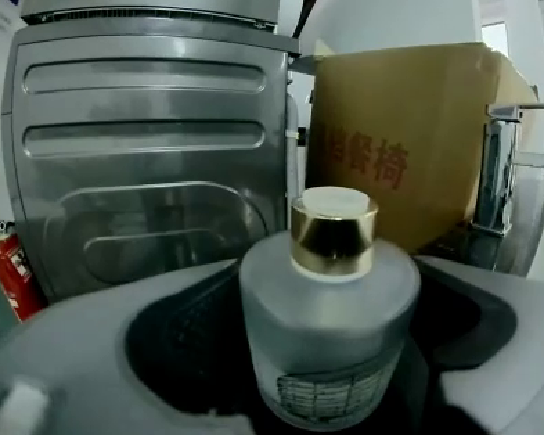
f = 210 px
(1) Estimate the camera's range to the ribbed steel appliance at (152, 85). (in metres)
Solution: 0.261 m
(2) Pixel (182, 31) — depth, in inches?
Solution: 9.3 in
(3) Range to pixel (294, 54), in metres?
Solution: 0.304 m
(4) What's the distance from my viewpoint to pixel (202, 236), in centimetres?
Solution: 38.4 cm
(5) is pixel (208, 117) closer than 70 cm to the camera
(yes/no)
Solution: Yes
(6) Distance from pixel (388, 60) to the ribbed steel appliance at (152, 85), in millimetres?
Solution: 416 mm
